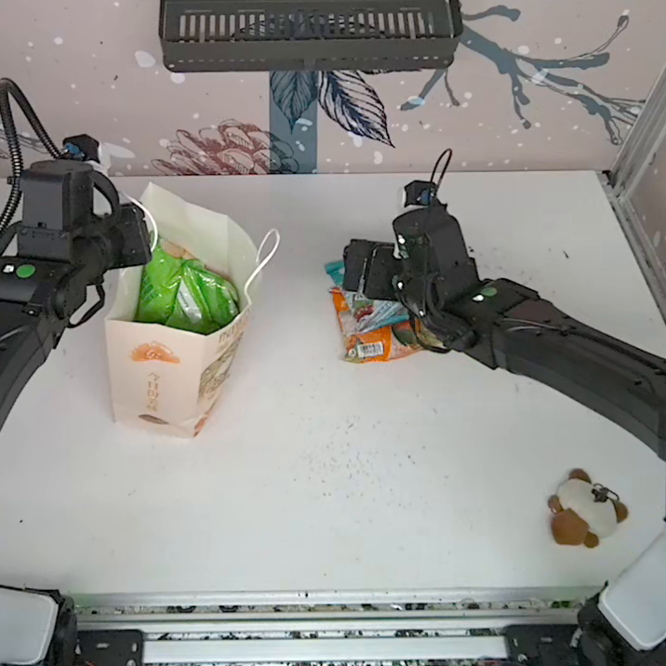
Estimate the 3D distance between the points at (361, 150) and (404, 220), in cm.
53.4
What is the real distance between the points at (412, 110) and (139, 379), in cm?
67.6
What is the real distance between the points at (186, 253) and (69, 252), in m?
0.333
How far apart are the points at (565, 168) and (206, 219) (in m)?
0.760
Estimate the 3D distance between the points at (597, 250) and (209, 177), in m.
0.686
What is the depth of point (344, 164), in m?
1.248
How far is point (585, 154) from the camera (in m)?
1.219
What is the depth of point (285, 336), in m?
1.012
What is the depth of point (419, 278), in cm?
70.0
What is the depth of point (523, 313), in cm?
62.3
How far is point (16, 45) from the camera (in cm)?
106.3
